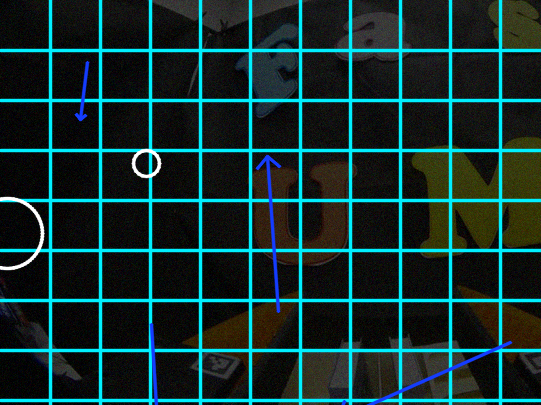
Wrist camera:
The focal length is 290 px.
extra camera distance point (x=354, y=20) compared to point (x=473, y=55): 17.2 centimetres
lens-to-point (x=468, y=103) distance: 47.8 centimetres
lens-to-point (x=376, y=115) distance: 59.6 centimetres
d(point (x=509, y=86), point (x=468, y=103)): 12.9 centimetres
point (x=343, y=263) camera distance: 61.8 centimetres
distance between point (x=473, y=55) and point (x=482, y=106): 17.5 centimetres
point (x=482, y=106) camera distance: 45.9 centimetres
